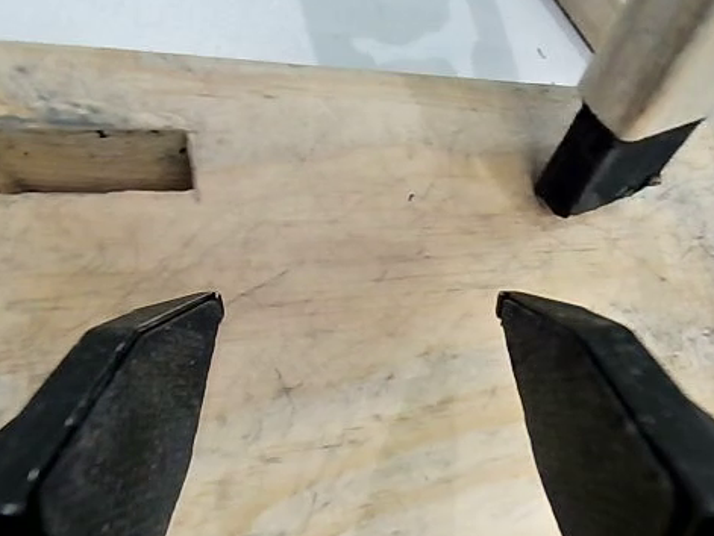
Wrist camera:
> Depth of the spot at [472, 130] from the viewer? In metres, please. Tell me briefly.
It's about 0.134 m away.
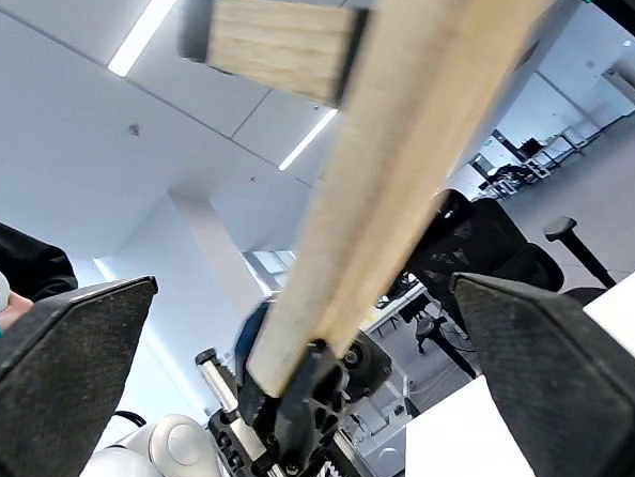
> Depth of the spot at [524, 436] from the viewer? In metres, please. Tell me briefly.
It's about 0.065 m away.
